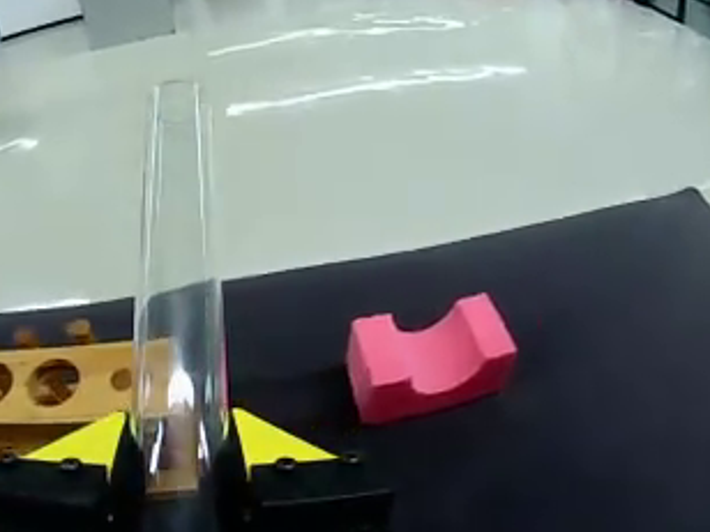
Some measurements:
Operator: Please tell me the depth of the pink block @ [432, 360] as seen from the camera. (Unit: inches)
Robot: 9.7 in
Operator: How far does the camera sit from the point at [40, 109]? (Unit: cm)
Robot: 233.9 cm
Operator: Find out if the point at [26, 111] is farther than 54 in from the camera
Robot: Yes
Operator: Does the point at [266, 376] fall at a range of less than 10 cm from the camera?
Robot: No
